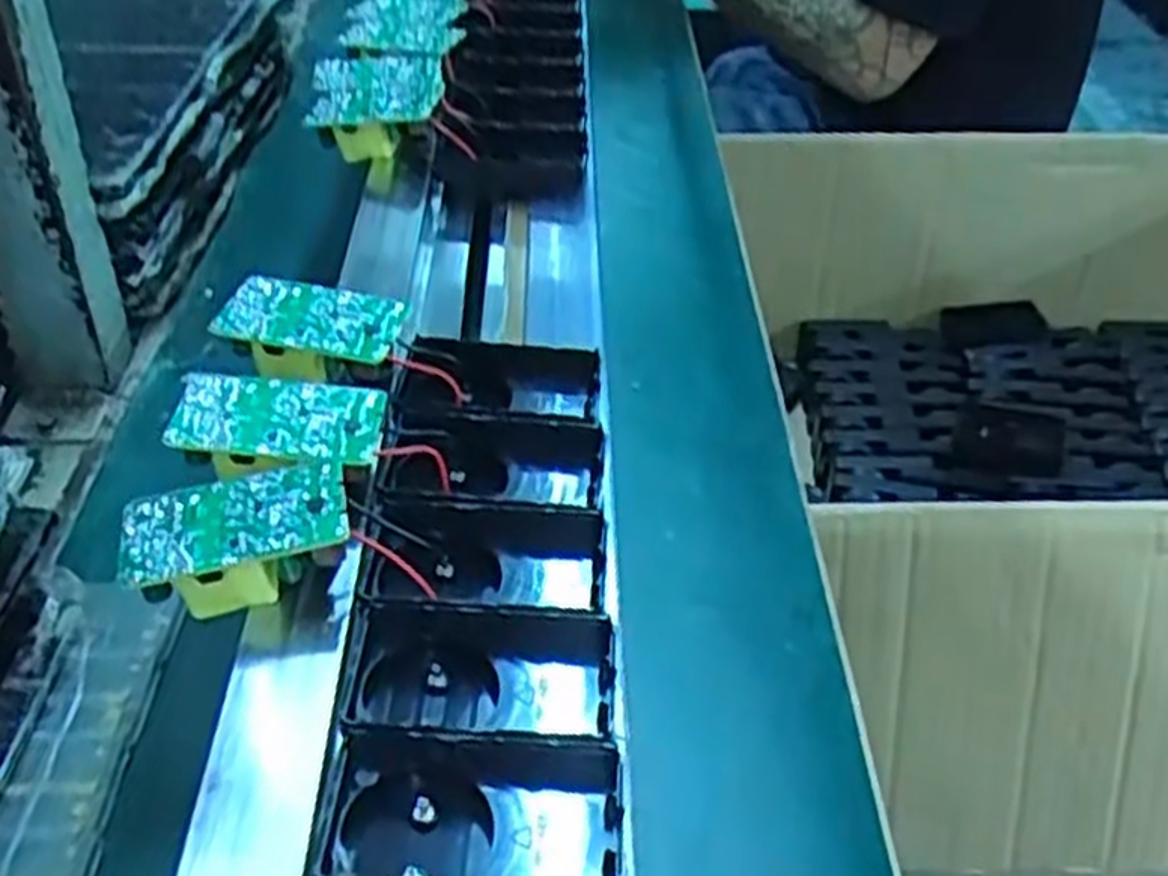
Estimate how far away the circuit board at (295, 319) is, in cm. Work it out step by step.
Endpoints: (225, 303), (401, 335)
Actual span ≈ 6.4 cm
Apparent span = √((401 - 225)² + (335 - 303)²) = 179 px
Focal length ≈ 1150 px
Depth = focal length × actual span / apparent span = 1150 × 6.4 / 179 = 41.1 cm
